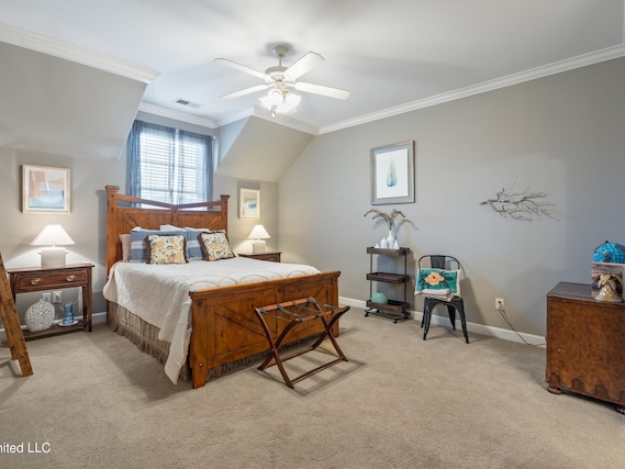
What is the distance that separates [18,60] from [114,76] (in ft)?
2.43

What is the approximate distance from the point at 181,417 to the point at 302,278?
60.6 inches

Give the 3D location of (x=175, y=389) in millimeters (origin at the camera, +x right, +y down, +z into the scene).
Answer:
(-977, 1102, 2430)

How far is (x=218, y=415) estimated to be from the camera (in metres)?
2.11

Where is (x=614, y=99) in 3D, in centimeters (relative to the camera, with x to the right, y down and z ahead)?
(264, -118, 306)

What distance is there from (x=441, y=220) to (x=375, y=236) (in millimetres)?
929

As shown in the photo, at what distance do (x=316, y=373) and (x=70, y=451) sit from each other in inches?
62.8

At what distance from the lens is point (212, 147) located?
517cm

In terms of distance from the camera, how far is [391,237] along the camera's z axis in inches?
174

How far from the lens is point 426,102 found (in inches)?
164

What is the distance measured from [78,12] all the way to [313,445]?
3304 millimetres

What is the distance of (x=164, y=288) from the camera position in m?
2.78

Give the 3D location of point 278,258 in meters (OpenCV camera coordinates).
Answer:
(-0.54, 0.38, 5.45)

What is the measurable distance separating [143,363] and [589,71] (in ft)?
15.4

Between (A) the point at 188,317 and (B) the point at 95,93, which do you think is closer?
(A) the point at 188,317

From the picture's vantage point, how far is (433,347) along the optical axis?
3353 millimetres

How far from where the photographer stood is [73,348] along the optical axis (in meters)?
3.19

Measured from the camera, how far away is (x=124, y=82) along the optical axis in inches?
137

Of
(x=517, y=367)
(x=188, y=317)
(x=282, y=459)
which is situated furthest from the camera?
(x=517, y=367)

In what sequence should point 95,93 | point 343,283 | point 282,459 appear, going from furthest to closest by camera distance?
point 343,283 → point 95,93 → point 282,459

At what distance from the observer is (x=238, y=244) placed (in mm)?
5448

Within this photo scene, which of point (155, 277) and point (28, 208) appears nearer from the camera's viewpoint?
point (155, 277)
